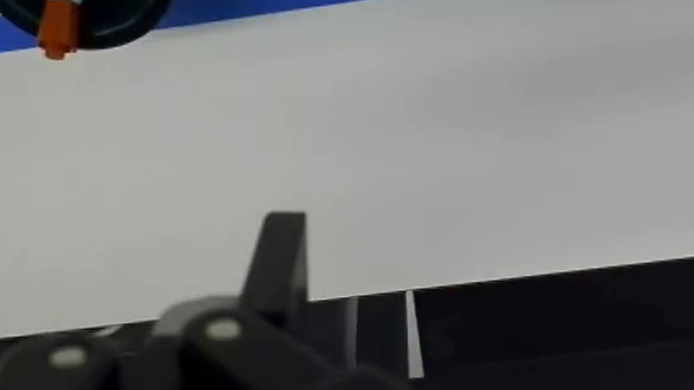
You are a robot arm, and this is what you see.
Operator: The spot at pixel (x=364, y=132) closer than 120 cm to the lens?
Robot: yep
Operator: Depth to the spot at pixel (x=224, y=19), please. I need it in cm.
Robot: That's 52.1 cm.
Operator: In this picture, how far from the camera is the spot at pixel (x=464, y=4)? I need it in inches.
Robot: Roughly 20.1 in.
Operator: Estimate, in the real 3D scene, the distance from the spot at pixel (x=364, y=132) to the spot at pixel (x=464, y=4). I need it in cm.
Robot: About 11.0 cm, straight-line.
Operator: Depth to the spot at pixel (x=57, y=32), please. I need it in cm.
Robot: The spot at pixel (x=57, y=32) sits about 41.2 cm away.
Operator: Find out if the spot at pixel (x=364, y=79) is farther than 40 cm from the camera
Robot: yep
